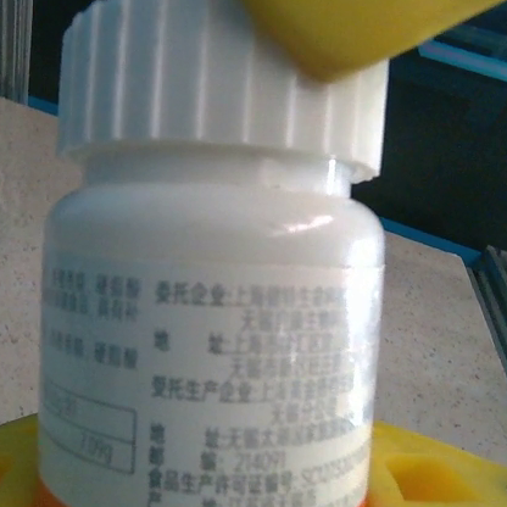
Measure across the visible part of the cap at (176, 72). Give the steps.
Physical size ≈ 4.0 cm
Opposite edges: (62, 62), (386, 91)
Apparent size = √((386 - 62)² + (91 - 62)²) = 325 px
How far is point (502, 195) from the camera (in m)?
0.599
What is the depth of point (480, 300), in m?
0.554
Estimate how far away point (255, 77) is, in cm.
4.8
